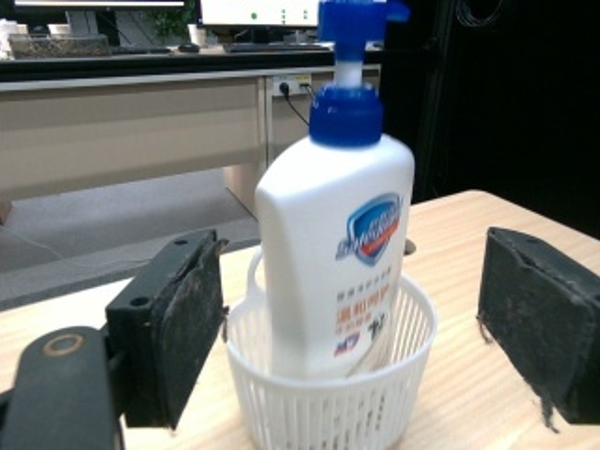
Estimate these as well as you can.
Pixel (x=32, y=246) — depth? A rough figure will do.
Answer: 1.8 m.
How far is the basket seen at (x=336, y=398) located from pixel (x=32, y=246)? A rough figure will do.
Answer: 1.9 m.
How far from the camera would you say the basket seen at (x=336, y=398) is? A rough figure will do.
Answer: 0.2 m.
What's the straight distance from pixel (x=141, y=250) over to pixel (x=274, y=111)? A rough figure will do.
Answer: 0.8 m.
